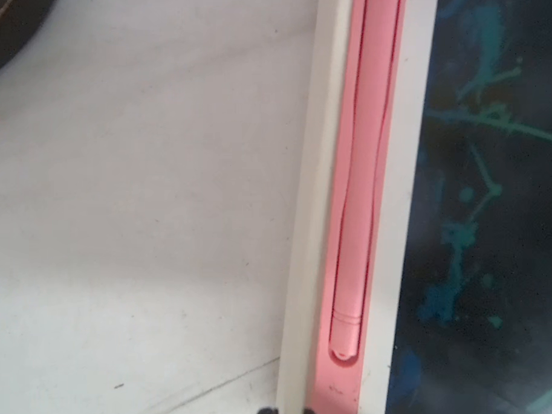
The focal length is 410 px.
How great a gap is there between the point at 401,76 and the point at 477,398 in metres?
0.089

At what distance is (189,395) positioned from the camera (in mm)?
140

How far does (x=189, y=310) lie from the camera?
139 millimetres

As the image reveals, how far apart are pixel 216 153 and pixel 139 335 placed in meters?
0.063

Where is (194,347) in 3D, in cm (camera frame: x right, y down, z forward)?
(-2.8, 4.5, 14.0)

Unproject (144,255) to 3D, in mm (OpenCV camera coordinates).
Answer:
(-44, 15, 137)

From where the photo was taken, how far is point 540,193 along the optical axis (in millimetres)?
109

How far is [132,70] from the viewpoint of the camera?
0.134 meters

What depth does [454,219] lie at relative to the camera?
0.117 meters

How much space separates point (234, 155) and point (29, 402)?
0.100 meters

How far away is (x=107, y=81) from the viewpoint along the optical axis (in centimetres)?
13.3

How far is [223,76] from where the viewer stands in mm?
138

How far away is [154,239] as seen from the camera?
0.449 feet

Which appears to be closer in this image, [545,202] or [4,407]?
[545,202]

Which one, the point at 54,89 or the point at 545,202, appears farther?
the point at 54,89

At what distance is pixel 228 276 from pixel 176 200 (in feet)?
0.099

